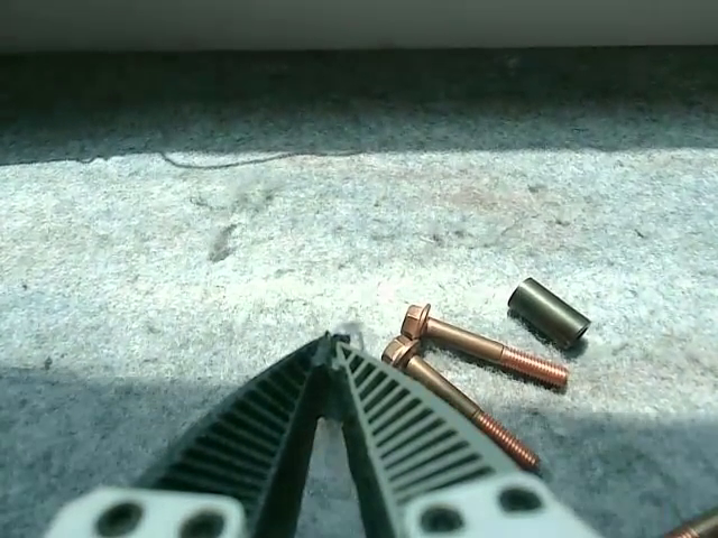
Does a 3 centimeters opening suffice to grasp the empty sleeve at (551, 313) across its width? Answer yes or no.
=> yes
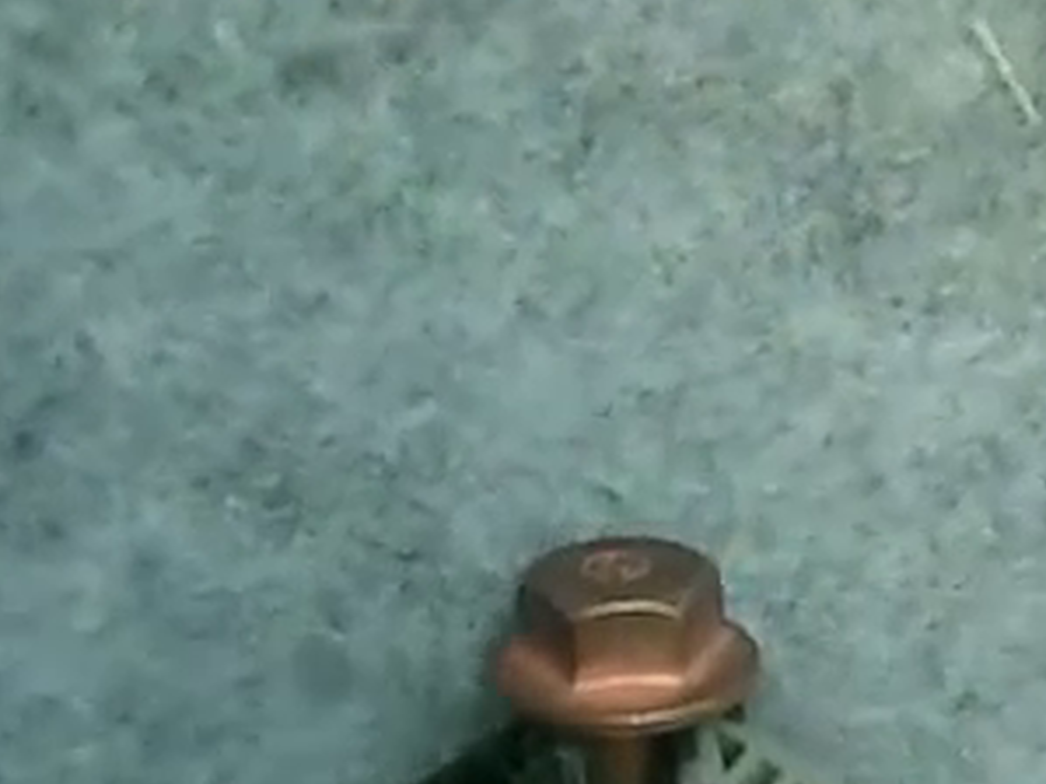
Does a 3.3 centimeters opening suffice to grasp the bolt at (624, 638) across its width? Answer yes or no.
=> yes
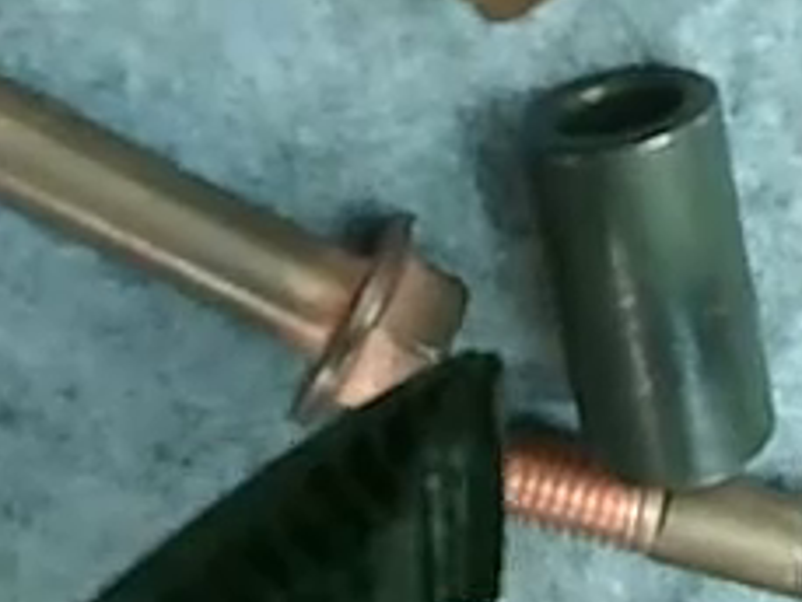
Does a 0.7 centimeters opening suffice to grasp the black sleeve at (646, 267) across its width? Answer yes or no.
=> no
